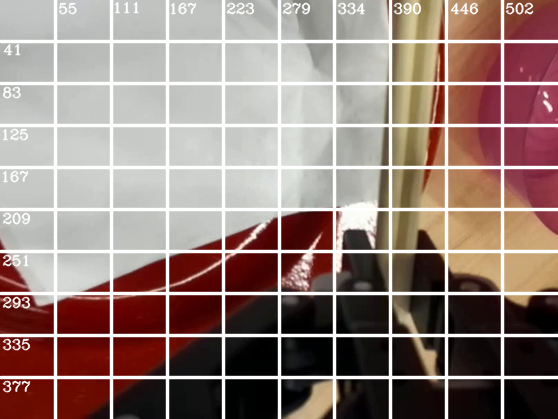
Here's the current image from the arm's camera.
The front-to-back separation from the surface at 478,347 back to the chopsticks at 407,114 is 3.1 cm.
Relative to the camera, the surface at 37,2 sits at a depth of 16.7 cm.
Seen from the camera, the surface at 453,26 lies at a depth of 22.1 cm.
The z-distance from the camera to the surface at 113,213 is 20.1 cm.
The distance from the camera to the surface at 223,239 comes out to 22.3 cm.
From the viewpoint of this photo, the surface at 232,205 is 21.5 cm away.
